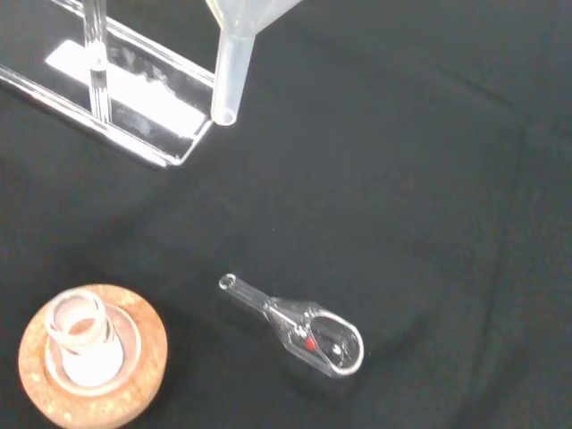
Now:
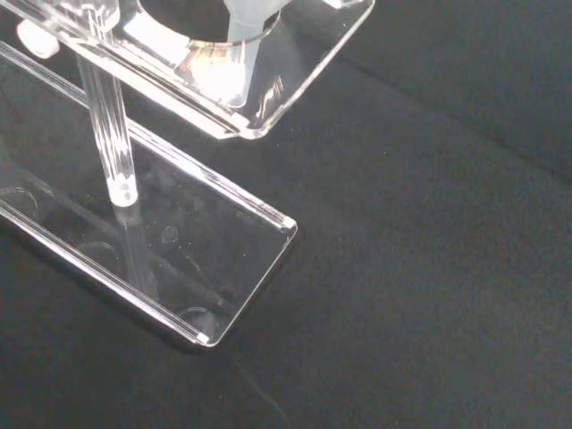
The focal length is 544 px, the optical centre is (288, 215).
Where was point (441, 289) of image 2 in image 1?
[343, 133]
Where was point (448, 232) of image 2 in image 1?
[347, 98]
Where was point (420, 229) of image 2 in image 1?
[326, 95]
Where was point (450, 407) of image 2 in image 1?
[350, 204]
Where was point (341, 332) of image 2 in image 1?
[272, 160]
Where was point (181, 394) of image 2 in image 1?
[158, 196]
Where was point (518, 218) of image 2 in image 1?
[397, 89]
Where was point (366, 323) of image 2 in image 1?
[290, 155]
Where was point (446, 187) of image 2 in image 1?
[345, 68]
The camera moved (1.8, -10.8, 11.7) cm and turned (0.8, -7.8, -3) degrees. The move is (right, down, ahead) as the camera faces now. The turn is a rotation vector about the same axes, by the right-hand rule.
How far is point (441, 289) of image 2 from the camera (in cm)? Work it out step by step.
Same point in image 1: (343, 133)
Lens distortion: small
Corrected for the turn = (343, 133) rotated by (-0.8, 7.8, 3) degrees = (423, 144)
Parallax in y = 144 - 289 = -145 px
Pixels from centre = 144 - 215 = -71 px
Depth = (focal length × move down - pixels from centre × move ahead) / parallax = (544 × (-10.8) - (-71) × 11.7) / (-145) = (-5875.2 - (-830.7)) / (-145) = -5044.5 / (-145) = 34.8 cm
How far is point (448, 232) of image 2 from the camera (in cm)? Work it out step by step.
Same point in image 1: (347, 98)
Lens distortion: small
Corrected for the turn = (347, 98) rotated by (-0.8, 7.8, 3) degrees = (429, 108)
Parallax in y = 108 - 232 = -124 px
Pixels from centre = 108 - 215 = -107 px
Depth = (focal length × move down - pixels from centre × move ahead) / parallax = (544 × (-10.8) - (-107) × 11.7) / (-124) = (-5875.2 - (-1251.9)) / (-124) = -4623.3 / (-124) = 37.3 cm
